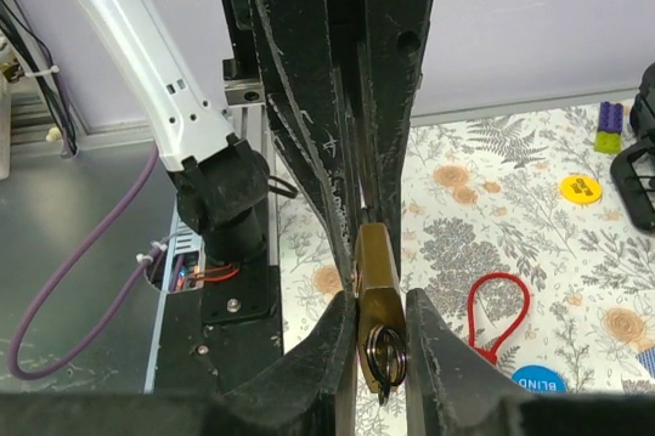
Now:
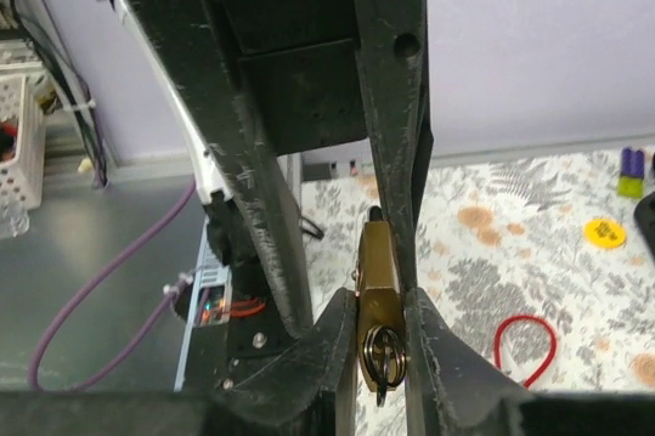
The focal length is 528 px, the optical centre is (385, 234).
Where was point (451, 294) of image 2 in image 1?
[426, 254]
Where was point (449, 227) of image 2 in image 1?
[424, 187]
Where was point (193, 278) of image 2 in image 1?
[167, 246]
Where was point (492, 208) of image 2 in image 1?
[469, 166]
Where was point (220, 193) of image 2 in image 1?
[192, 160]
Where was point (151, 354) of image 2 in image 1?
[126, 322]
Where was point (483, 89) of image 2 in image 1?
[459, 44]
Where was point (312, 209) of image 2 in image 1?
[285, 173]
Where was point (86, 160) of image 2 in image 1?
[54, 129]
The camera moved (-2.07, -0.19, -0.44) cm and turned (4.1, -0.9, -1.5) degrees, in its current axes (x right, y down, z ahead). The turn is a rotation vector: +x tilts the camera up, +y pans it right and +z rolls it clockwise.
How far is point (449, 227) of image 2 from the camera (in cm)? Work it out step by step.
In image 1: (424, 187)
Lens distortion: small
Without the rotation = (424, 187) rotated by (-4.1, 0.9, 1.5) degrees = (433, 226)
Disparity in x = 433 - 449 = -16 px
Pixels from centre = 433 - 385 = 48 px
Depth = (focal length × move right - pixels from centre × move ahead) / disparity = (528 × (-2.07) - 48 × (-0.44)) / (-16) = (-1092.96 - (-21.12)) / (-16) = -1071.84 / (-16) = 67.0 cm
